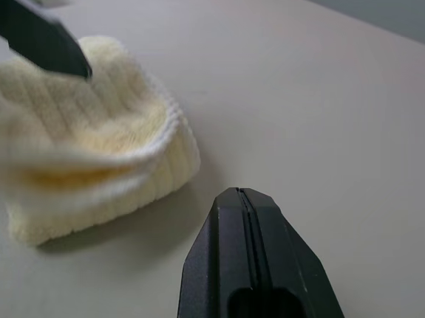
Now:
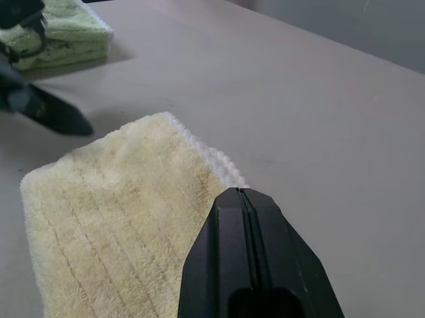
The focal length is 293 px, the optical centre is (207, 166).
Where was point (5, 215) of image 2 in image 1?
out of view
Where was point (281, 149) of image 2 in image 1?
[214, 84]
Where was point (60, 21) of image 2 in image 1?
out of view
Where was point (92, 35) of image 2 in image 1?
out of view
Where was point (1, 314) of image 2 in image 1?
out of view
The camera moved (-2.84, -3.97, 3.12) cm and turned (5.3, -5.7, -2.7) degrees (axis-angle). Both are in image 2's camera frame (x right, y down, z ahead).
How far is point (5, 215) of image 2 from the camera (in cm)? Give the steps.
Match in image 1: out of view, so can't triangulate
Depth ≈ 19.3 cm
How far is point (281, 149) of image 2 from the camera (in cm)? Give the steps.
Match in image 1: (214, 84)
Lens distortion: small
Without the rotation = (214, 84) rotated by (-5.3, 5.7, 2.7) degrees = (246, 113)
Parallax in y = 113 − 149 = -36 px
Pixels from centre = 113 − 166 = -53 px
Depth = (focal length × move down − pixels from centre × move ahead) / parallax = (293 × (-3.97) − (-53) × 3.12) / (-36) = (-1163.21 − (-165.36)) / (-36) = -997.85 / (-36) = 27.7 cm
